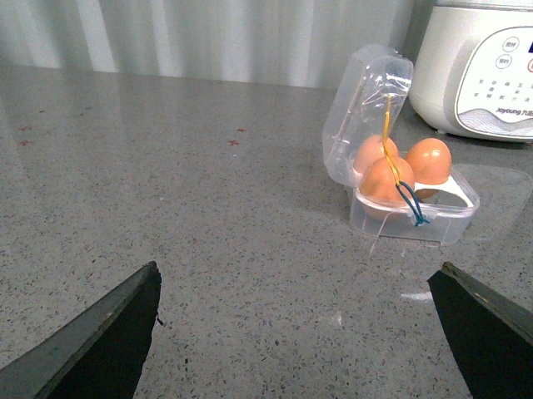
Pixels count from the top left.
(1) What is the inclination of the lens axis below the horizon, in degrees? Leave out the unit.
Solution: 32
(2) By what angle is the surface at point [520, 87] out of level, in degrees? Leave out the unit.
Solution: 90
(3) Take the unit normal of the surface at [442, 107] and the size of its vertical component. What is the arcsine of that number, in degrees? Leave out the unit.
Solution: 12
